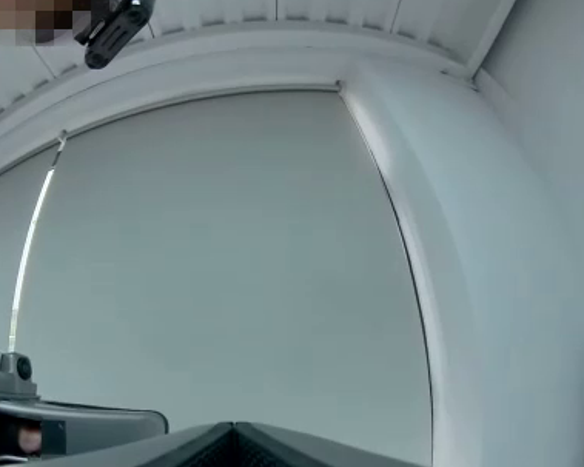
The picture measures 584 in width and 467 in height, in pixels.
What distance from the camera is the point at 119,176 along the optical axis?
2.935ft

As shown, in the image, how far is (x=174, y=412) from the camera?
486 mm

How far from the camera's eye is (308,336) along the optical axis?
0.663m

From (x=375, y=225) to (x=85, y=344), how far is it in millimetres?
1143

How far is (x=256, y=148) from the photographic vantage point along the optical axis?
1.019 meters

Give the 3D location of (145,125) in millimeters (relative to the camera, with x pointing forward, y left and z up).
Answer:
(1074, 720, 612)

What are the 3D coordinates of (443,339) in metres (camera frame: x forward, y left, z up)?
(0.665, -0.507, -0.307)

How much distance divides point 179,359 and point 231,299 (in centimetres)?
25.3

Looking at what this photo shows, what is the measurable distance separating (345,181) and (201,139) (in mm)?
658

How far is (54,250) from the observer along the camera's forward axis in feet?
2.251

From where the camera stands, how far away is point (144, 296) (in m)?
0.649

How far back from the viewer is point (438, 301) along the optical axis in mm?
714

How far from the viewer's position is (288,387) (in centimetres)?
57.9

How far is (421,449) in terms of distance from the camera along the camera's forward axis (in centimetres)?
52.4

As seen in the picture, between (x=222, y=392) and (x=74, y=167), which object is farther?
(x=74, y=167)

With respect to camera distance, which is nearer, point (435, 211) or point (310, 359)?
point (310, 359)

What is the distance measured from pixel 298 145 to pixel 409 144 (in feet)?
1.455

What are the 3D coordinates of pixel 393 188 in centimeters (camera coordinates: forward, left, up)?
(98.5, -41.7, 19.3)

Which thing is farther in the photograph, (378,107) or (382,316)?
(378,107)

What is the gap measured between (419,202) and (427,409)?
697 millimetres

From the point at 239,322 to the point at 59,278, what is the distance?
774mm
